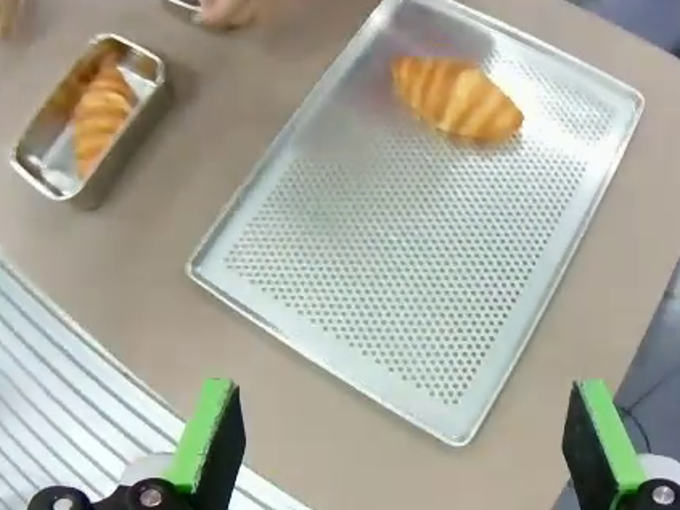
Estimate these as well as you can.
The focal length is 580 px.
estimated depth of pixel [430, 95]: 21 in
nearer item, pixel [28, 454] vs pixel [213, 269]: Pixel [213, 269]
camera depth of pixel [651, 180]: 21 in
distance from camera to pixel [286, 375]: 21 in
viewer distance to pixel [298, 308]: 21 in
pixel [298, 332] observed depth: 21 in
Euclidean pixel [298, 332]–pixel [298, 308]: 1 in
